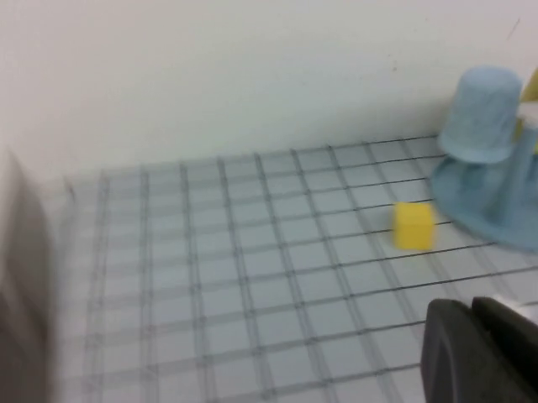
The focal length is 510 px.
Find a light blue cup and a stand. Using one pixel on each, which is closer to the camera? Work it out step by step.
Light blue cup: at (483, 116), depth ≈ 55.8 cm
Stand: at (496, 211), depth ≈ 61.6 cm
Compare the depths: 55.8 < 61.6
Closer: light blue cup
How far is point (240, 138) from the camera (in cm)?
73.0
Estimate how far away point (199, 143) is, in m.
0.727
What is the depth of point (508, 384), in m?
0.080
